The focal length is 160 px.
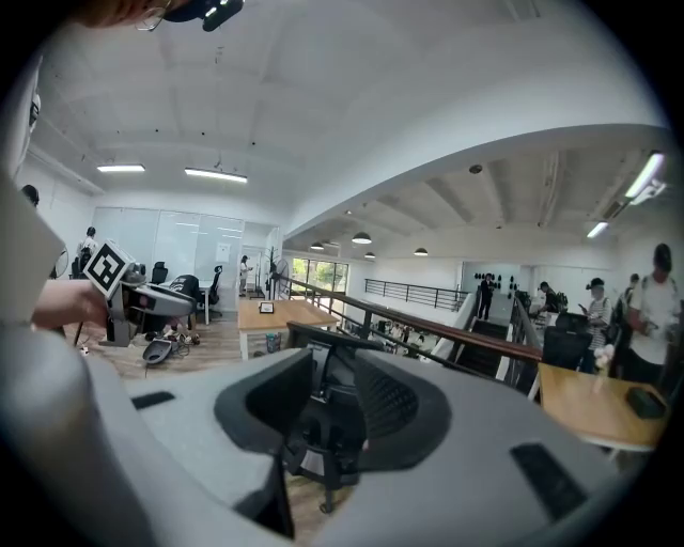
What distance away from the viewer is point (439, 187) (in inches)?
148.73

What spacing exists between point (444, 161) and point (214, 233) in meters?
4.48

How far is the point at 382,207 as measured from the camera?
5.24 meters

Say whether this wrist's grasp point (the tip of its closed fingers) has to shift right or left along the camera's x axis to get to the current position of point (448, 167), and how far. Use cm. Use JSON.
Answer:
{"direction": "right", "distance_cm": 87.1}

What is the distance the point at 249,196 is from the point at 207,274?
7.331ft

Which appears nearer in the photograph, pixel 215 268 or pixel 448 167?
pixel 448 167

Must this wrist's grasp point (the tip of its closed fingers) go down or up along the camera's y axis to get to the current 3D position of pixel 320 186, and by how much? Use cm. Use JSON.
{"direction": "up", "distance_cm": 151.3}

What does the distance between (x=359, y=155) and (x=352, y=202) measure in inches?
22.90

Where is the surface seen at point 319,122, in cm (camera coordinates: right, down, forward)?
(-28.0, -258.3, 217.4)

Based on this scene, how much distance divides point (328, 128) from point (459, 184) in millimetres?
3599

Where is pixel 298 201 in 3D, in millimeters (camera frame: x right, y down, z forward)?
(-844, -1637, 3498)

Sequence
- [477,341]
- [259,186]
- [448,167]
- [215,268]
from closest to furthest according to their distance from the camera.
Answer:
1. [477,341]
2. [448,167]
3. [215,268]
4. [259,186]

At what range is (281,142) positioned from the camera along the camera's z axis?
2632 mm

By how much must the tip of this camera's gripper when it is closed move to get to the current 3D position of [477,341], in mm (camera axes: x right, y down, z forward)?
(780, 324, 564)

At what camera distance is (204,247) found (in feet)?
10.67

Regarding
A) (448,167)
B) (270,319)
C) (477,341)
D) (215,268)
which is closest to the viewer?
(477,341)

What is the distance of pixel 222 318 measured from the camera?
307.9cm

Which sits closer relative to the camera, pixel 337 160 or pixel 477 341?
pixel 477 341

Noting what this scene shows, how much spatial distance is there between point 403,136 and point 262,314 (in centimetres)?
222.2

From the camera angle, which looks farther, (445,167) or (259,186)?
(259,186)

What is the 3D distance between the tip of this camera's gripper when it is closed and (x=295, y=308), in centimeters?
200.3

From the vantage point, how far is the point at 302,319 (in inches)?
62.69

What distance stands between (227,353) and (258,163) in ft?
12.83

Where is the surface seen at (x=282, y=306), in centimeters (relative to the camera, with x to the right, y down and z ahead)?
(-69.3, 44.7, 204.3)

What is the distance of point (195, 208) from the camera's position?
118.22 inches

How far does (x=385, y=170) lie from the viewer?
4.361ft

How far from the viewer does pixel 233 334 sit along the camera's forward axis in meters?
2.50
